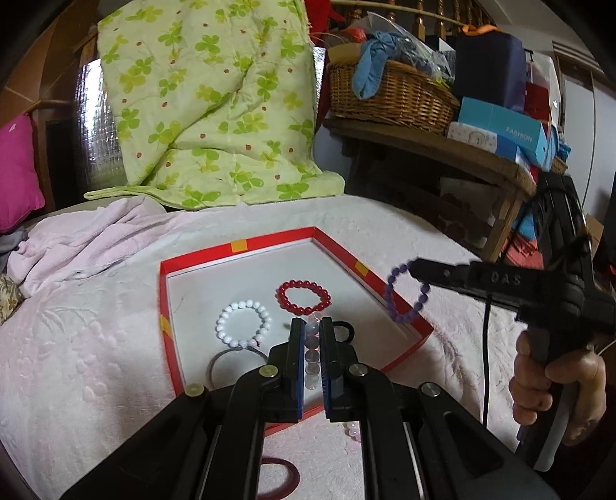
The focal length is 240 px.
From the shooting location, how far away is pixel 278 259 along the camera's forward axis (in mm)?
364

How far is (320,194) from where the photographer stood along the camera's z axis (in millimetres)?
672

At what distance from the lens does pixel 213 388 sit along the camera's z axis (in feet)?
0.607

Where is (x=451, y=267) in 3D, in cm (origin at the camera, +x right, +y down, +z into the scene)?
(10.9, 0.3, 15.8)

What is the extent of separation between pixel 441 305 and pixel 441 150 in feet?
1.363

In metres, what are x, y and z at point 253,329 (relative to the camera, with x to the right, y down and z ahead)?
(-0.060, 0.072, 0.250)

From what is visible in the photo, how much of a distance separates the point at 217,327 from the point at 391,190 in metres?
1.010

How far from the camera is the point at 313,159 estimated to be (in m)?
0.895

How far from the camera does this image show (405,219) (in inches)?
23.67

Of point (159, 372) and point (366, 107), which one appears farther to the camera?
point (366, 107)

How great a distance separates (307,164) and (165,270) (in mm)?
697

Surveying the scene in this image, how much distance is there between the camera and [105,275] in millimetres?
314

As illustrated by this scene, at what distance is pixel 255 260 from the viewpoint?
35.5cm

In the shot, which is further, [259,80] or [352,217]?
[259,80]

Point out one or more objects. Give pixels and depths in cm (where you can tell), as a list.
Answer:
- red bead bracelet (303, 297)
- white bead bracelet (243, 322)
- pale pink-grey bead bracelet (312, 354)
- maroon ring (277, 477)
- green quilt (216, 100): 61.6 cm
- black ring (344, 329)

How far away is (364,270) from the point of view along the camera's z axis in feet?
1.072

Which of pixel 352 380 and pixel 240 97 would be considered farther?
pixel 240 97

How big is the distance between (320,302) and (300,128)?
2.479 ft
